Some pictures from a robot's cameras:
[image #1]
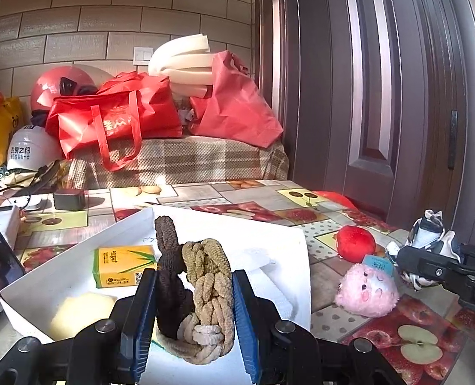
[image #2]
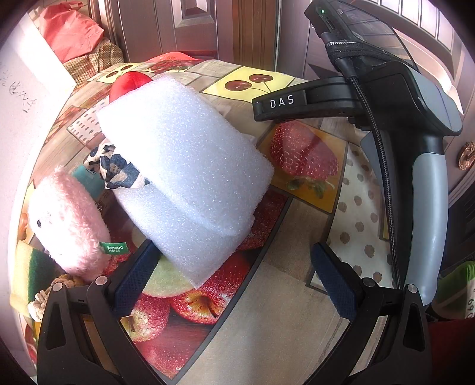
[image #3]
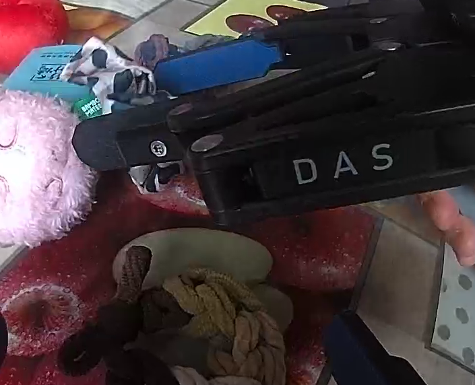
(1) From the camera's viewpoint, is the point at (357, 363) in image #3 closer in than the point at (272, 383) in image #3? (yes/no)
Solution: yes
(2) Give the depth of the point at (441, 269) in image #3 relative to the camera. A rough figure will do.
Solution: 17 centimeters
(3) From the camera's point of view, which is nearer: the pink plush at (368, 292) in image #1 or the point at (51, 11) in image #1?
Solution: the pink plush at (368, 292) in image #1
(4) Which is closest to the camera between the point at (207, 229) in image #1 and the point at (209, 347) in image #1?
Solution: the point at (209, 347) in image #1
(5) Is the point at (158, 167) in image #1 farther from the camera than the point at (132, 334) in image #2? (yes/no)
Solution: yes
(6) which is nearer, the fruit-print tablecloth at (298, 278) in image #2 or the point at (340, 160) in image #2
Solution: the fruit-print tablecloth at (298, 278) in image #2
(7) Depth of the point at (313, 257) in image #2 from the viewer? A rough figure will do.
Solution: 10 centimeters
